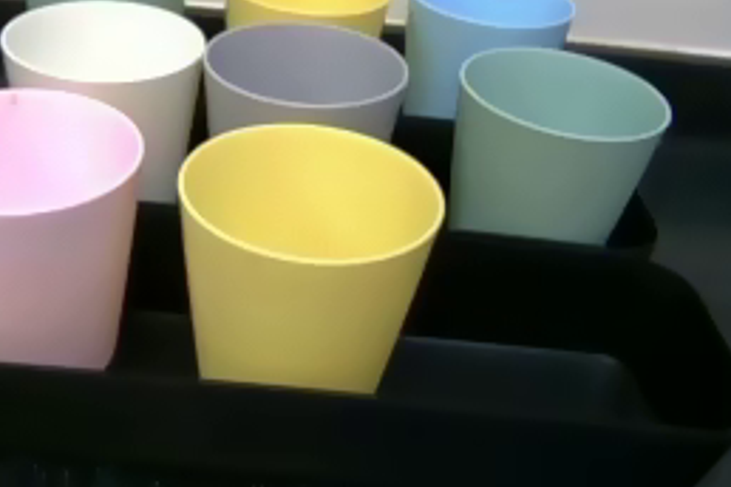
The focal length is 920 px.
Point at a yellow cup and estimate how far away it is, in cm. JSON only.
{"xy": [310, 202], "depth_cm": 29.4}
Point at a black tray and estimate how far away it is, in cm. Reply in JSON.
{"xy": [517, 369], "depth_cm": 33.7}
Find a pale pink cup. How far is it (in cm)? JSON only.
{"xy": [7, 162], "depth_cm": 29.7}
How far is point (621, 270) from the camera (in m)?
0.324
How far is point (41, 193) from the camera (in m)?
0.304
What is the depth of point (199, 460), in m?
0.277
